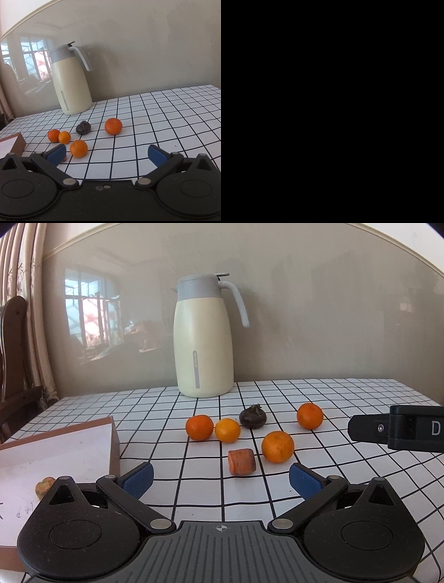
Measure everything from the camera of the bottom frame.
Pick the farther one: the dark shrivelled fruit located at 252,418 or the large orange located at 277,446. That would be the dark shrivelled fruit.
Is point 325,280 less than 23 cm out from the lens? no
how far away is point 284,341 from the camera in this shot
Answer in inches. Estimated at 21.2 in.
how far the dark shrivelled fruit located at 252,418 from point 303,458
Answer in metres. Straight line: 0.102 m.
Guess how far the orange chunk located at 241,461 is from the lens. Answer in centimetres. It's roughly 21.6 cm from the lens.
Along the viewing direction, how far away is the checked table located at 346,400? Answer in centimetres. Looks like 40.6 cm.
